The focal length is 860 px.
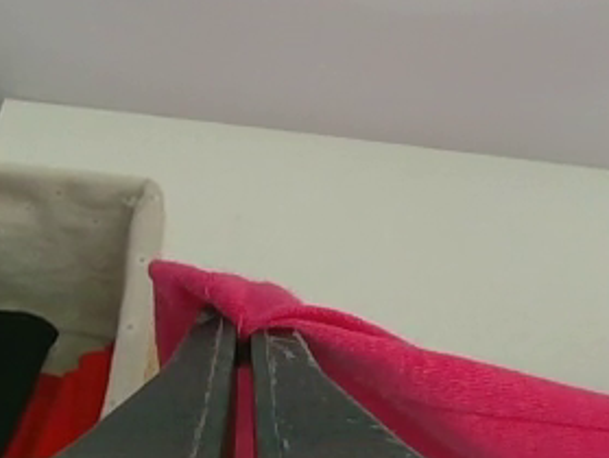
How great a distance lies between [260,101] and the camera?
803 millimetres

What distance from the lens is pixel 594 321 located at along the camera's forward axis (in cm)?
74.6

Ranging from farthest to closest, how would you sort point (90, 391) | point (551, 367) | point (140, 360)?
1. point (551, 367)
2. point (90, 391)
3. point (140, 360)

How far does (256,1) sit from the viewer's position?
71.1cm

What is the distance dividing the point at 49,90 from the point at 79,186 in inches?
11.82

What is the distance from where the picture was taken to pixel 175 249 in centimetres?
73.5

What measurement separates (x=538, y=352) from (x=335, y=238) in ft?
0.640

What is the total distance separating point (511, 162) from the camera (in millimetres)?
849

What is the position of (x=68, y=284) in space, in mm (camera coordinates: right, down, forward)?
(-172, 40, 616)

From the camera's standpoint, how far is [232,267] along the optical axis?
0.732m

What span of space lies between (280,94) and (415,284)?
0.706 feet

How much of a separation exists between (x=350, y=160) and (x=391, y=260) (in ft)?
0.393

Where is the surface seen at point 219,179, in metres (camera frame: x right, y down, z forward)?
(-0.079, -0.046, 0.788)

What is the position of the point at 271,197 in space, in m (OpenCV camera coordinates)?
(-0.031, -0.029, 0.784)

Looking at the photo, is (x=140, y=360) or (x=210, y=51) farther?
(x=210, y=51)

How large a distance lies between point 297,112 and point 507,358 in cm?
29.5

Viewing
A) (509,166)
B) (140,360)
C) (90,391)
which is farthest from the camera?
(509,166)

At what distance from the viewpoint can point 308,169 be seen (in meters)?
0.810

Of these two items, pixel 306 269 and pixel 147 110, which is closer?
pixel 306 269

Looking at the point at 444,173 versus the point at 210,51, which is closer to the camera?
the point at 210,51

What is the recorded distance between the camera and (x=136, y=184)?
0.542 m

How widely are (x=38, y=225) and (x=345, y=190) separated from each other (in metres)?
0.319

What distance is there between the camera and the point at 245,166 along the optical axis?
80.2cm
